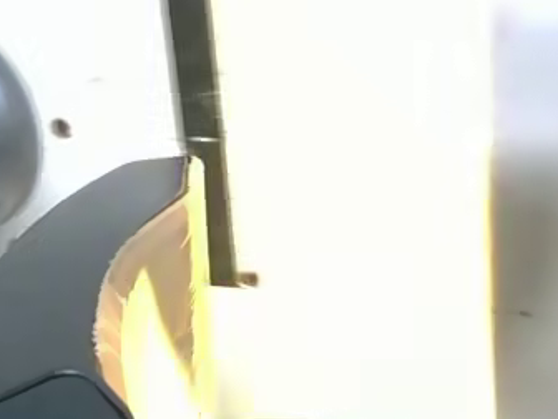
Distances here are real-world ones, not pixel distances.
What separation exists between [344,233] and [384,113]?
52 millimetres

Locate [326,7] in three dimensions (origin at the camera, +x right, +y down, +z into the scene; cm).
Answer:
(1.6, -6.9, 22.9)

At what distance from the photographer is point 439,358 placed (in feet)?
0.929

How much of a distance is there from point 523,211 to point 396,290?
0.189 feet

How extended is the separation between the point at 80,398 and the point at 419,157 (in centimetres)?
19.6

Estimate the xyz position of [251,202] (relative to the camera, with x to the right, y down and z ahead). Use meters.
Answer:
(-0.012, -0.003, 0.267)

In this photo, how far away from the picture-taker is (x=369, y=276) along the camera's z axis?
0.272 metres

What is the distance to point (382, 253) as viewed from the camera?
0.266m

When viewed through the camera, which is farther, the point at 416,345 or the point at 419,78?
the point at 416,345

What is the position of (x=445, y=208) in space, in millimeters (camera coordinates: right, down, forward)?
(62, 0, 253)

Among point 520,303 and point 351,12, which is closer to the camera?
point 351,12

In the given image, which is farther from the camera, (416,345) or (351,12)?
(416,345)

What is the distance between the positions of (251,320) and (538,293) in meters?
0.117

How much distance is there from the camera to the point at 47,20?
0.813 ft

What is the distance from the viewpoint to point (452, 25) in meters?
0.225

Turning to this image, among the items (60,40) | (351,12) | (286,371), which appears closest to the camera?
(351,12)

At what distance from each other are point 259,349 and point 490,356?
0.098 metres

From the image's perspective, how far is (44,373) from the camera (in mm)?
71

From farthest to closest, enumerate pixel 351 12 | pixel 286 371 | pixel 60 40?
pixel 286 371, pixel 60 40, pixel 351 12

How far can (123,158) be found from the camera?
10.58 inches

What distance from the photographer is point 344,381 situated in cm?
29.9

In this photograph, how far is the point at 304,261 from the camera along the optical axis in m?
0.275
